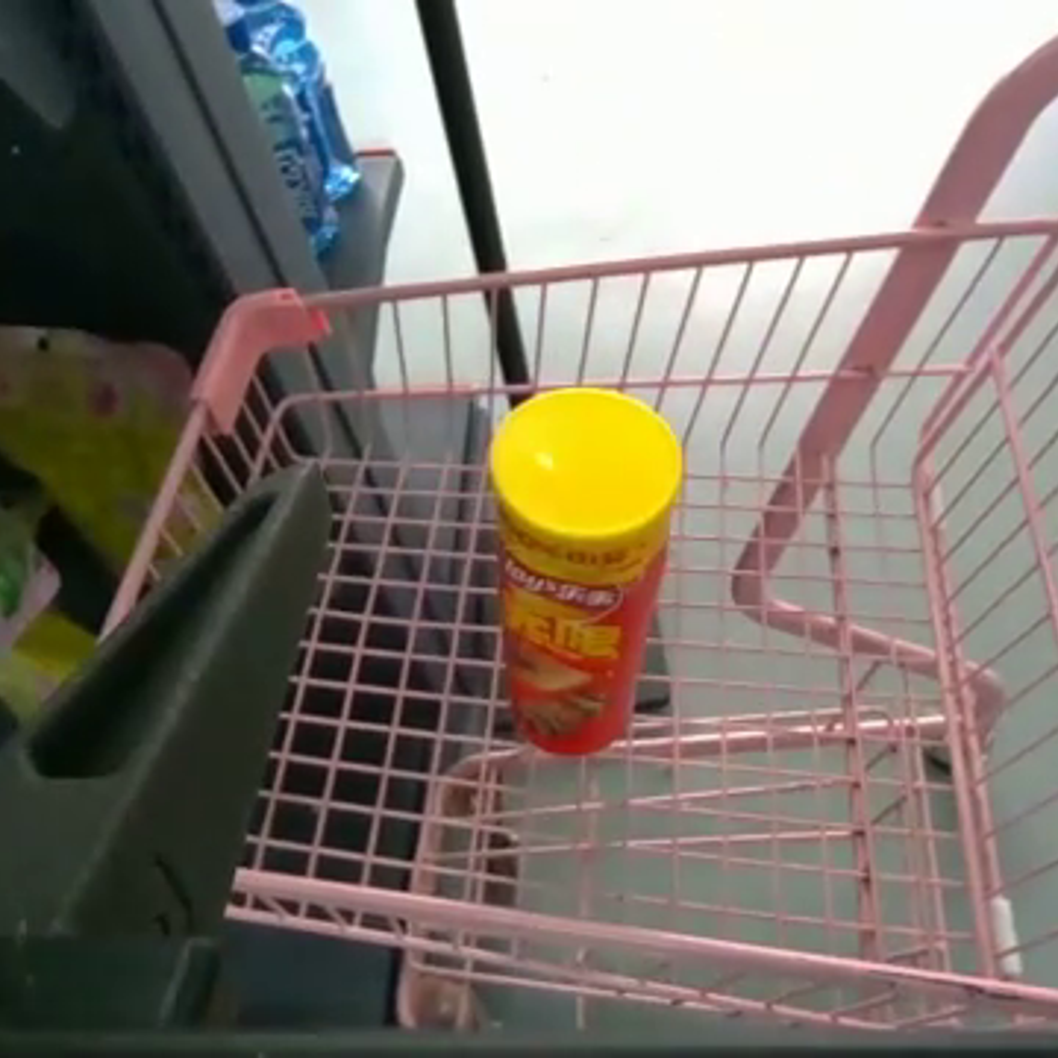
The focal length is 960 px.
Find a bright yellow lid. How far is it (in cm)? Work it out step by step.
Location: (586, 451)
Edges: (492, 464), (680, 464)
Size in pixels = 680 - 492 = 188 px
Real size: about 6.5 cm
Depth = focal length * real size / size in pixels = 960 * 6.5 / 188 = 33.2 cm
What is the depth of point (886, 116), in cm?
188.5
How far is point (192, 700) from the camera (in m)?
0.09
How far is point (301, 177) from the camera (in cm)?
79.0
